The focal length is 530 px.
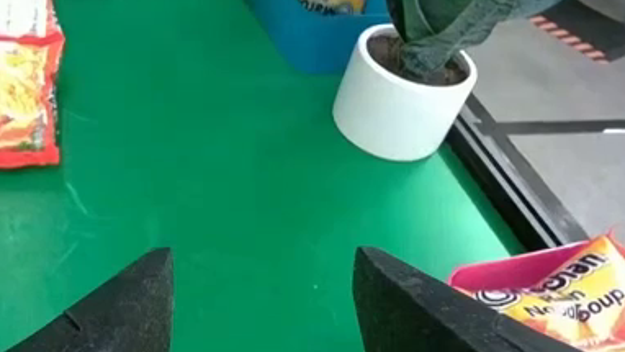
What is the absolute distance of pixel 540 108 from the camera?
217.9 centimetres

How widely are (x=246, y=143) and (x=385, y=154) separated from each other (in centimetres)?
11.6

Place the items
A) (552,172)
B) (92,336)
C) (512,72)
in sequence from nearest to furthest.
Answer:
(92,336) → (552,172) → (512,72)

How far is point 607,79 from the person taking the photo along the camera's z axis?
2.471m

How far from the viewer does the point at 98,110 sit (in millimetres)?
418

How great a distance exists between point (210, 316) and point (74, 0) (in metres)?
0.389

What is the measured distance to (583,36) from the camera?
2739 millimetres

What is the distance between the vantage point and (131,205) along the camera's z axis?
35.8 centimetres

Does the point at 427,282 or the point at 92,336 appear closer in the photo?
the point at 92,336

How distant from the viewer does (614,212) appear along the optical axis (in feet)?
6.012

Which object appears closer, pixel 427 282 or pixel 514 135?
pixel 427 282

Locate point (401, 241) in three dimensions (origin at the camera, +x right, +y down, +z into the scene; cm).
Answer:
(6.3, 4.8, 40.1)

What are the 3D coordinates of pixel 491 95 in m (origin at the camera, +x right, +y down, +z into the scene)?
(0.669, -0.304, 2.169)

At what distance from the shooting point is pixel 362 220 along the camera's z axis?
1.330ft

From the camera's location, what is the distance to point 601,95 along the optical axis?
2352 millimetres

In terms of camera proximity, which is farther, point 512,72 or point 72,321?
point 512,72

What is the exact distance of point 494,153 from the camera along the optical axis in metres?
0.487

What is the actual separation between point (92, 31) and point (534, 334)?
0.512m

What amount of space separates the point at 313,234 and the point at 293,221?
0.056 feet

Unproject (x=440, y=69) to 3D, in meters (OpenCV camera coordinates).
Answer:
(0.098, -0.083, 0.439)

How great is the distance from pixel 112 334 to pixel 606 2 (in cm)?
346.2

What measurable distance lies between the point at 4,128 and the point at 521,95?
2.150 m

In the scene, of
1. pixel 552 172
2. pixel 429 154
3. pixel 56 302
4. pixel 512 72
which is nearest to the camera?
pixel 56 302
